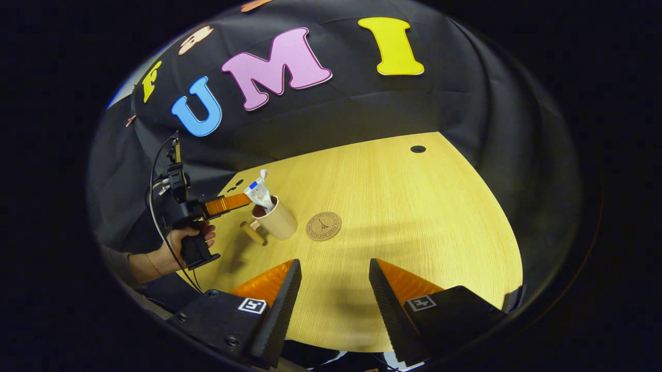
**Question:** How far are the desk @ x=414, y=217 and the surface at x=359, y=192 from each other?
(A) 16 centimetres
(B) 9 centimetres
**Answer:** A

**Question:** Which is nearer to us in this shot, the surface at x=211, y=206 or the cup @ x=278, y=220?
(A) the cup @ x=278, y=220
(B) the surface at x=211, y=206
**Answer:** B

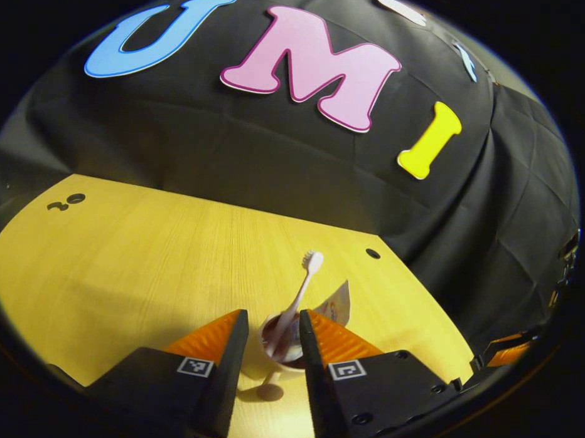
**Question:** How far are the surface at x=386, y=331 and the surface at x=254, y=257 from each other?
(A) 30 centimetres
(B) 16 centimetres
**Answer:** A

**Question:** Which is nearer to us in this shot, the surface at x=158, y=262 or the surface at x=254, y=257?
(A) the surface at x=254, y=257
(B) the surface at x=158, y=262
**Answer:** B

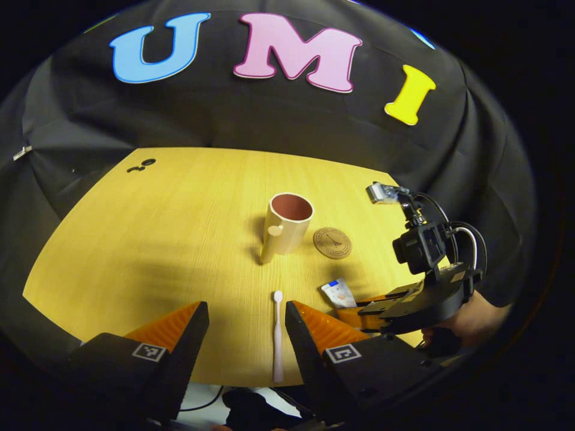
**Question:** How far are the round cork coaster @ x=332, y=242 and the beige cup @ x=287, y=224 from each other?
(A) 4 centimetres
(B) 8 centimetres
(C) 15 centimetres
**Answer:** C

**Question:** Which is nearer to us in this shot, the pale toothbrush @ x=278, y=335 or the wooden desktop @ x=166, y=239?
(A) the pale toothbrush
(B) the wooden desktop
**Answer:** A

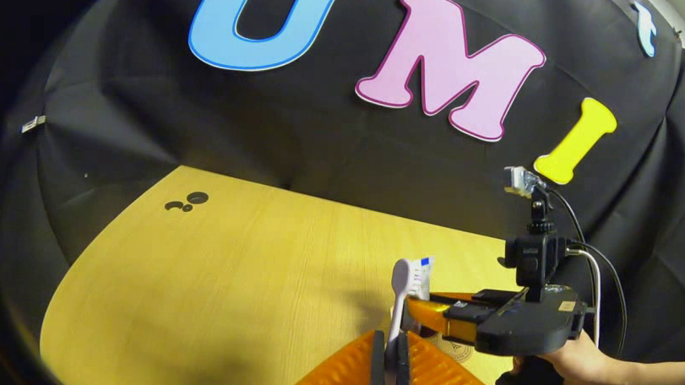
**Question:** How far are the surface at x=470, y=79 and the yellow wooden table @ x=209, y=287 from each other?
(A) 97 centimetres
(B) 66 centimetres
**Answer:** B

**Question:** Which is nearer to us in this shot, the yellow wooden table @ x=209, y=287 or the surface at x=182, y=335?
(A) the yellow wooden table @ x=209, y=287
(B) the surface at x=182, y=335
**Answer:** B

